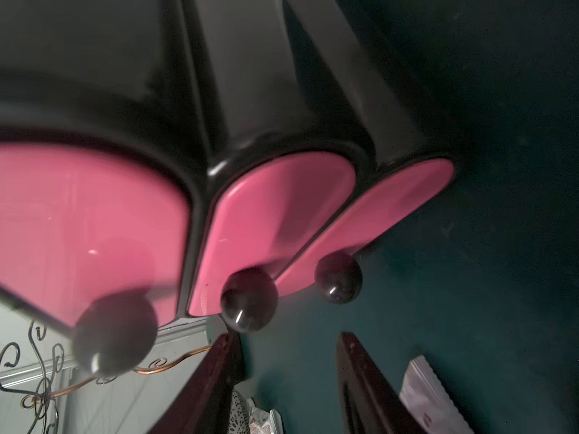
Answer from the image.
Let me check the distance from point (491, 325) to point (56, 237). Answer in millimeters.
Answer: 176 millimeters
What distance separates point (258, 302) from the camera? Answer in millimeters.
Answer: 116 millimeters
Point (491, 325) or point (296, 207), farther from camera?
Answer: Point (491, 325)
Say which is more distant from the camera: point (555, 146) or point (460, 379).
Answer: Point (460, 379)
